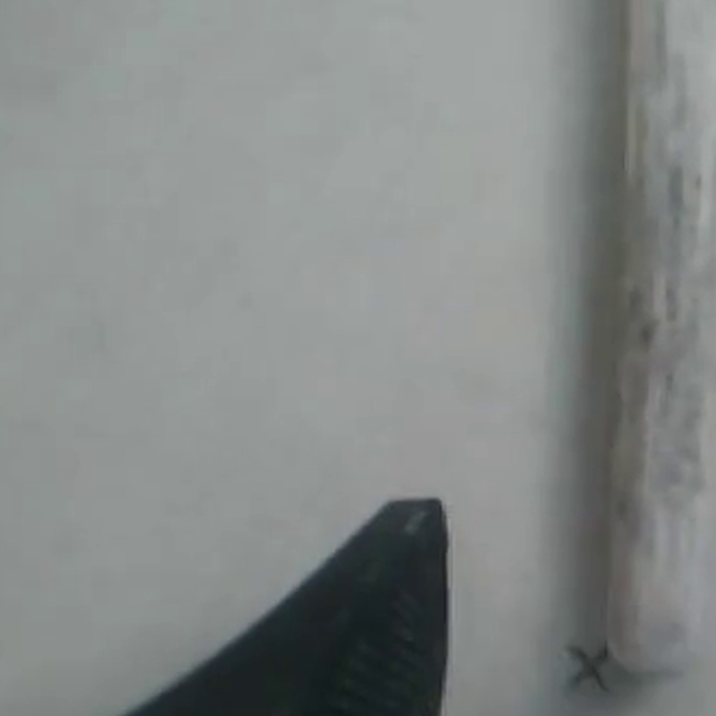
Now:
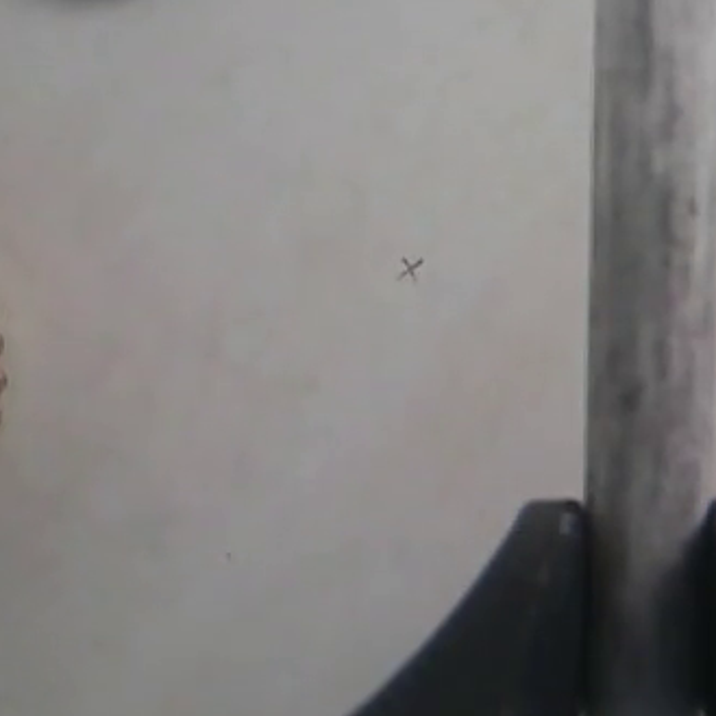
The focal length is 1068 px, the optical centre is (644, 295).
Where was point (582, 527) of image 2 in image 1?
on the gripper
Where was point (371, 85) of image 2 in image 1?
[446, 293]
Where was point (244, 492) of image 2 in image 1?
out of view
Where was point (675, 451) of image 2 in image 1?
moved
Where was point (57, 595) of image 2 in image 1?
out of view
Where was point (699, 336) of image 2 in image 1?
moved
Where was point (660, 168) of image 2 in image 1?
moved
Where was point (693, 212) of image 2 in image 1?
moved
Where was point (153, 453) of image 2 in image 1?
out of view
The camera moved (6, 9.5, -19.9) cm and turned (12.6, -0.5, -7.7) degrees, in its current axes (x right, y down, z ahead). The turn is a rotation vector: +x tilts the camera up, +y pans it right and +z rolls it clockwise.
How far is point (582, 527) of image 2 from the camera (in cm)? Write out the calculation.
Match in image 1: it moves with the camera, so can't triangulate
Depth ~ 10.8 cm
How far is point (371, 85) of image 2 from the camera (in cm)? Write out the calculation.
Match in image 1: (446, 293)
Lens distortion: small
Corrected for the turn = (446, 293) rotated by (-12.6, 0.5, 7.7) degrees = (438, 504)
Parallax in y = 504 - 85 = 419 px
Pixels from centre = 504 - 295 = 209 px
Depth = (focal length * move down - pixels from centre * move ahead) / parallax = (1068 * 9.5 - 209 * (-19.9)) / 419 = (10146 - (-4159.1)) / 419 = 14305.1 / 419 = 34.1 cm
